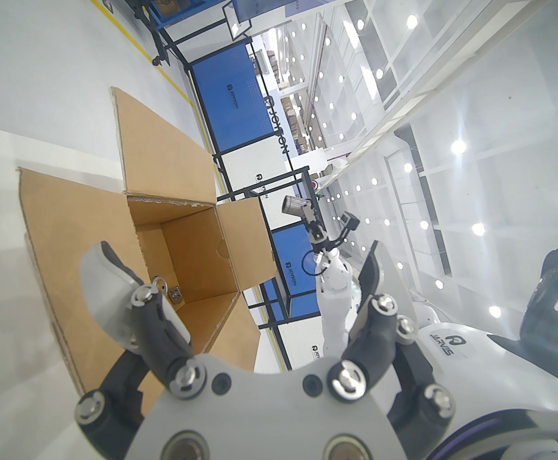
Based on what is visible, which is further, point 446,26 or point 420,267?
point 420,267

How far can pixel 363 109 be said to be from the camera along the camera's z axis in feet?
15.592

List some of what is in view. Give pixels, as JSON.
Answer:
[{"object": "ring", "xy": [159, 282]}]

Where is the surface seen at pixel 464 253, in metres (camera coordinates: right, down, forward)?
(3.432, 0.431, 3.954)

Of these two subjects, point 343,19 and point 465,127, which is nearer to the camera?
point 465,127

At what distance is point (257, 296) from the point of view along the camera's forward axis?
3578mm

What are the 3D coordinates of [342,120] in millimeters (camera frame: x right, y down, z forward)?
(1692, -2922, 5757)

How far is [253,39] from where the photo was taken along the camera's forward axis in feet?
10.970

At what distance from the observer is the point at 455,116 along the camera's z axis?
358.1 centimetres

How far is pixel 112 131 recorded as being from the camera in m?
1.296

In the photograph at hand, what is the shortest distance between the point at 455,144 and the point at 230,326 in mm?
4846

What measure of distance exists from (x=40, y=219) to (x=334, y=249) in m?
0.614

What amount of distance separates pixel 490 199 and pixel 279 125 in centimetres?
351.3

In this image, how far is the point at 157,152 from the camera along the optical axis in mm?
295

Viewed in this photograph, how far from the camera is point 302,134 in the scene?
6189 mm

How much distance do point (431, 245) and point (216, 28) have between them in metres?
5.436

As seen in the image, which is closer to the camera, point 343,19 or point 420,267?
point 343,19

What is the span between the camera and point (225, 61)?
3195mm
